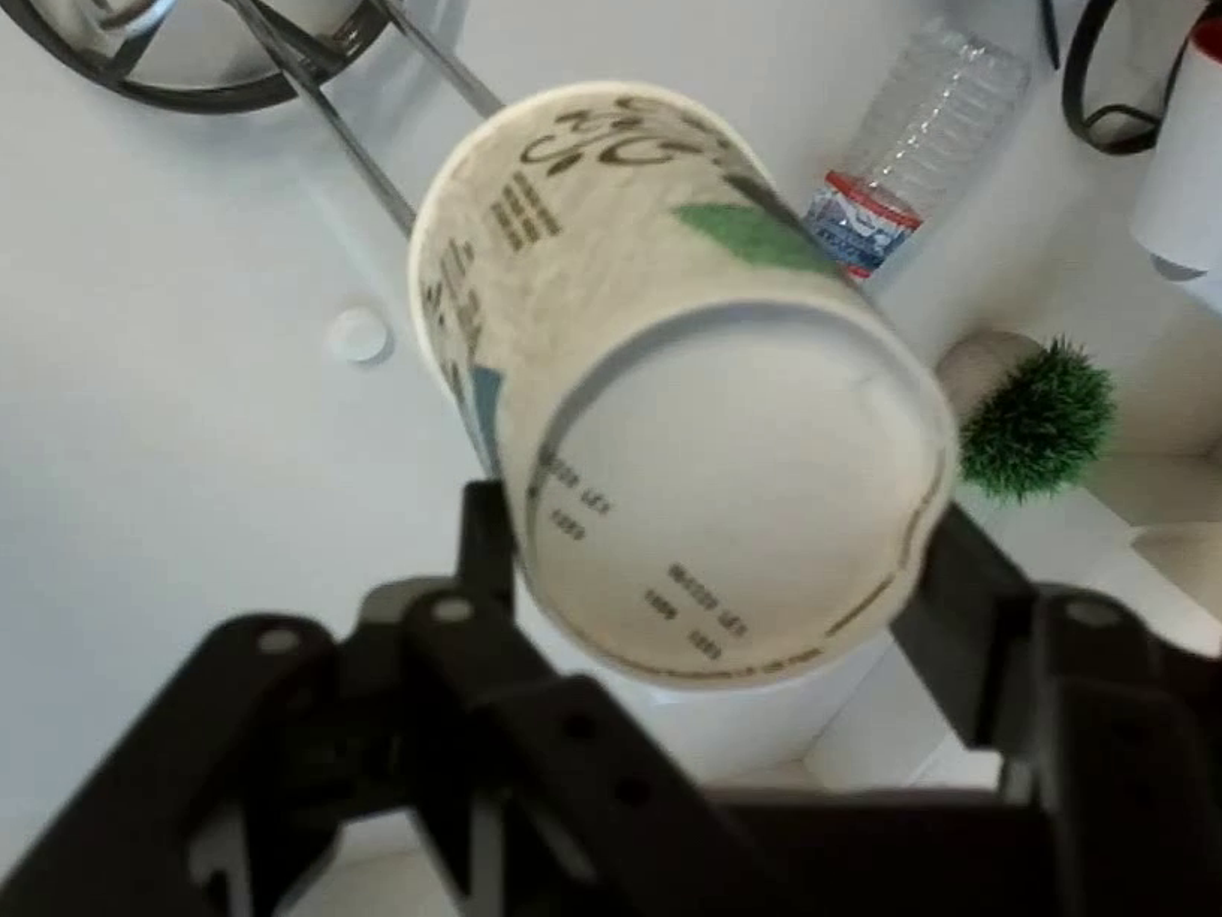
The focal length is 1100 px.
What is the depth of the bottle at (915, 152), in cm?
59.2
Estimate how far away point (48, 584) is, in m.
0.587
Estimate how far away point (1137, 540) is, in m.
0.946
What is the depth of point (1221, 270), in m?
0.595
